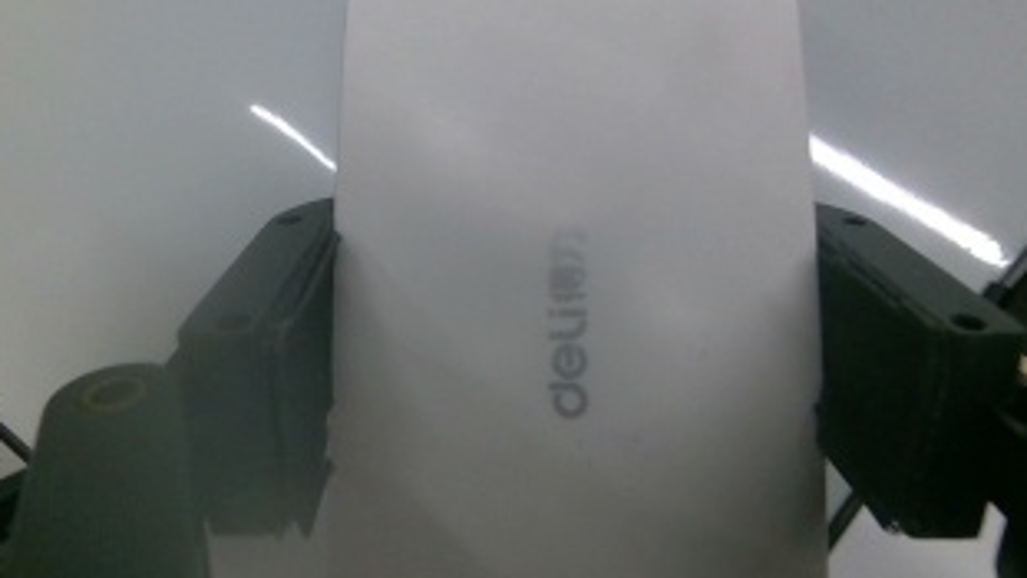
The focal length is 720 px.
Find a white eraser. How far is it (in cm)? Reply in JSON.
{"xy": [579, 328], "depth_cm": 8.3}
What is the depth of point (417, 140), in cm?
8.8
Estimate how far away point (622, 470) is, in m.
0.080
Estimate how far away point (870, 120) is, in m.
0.139
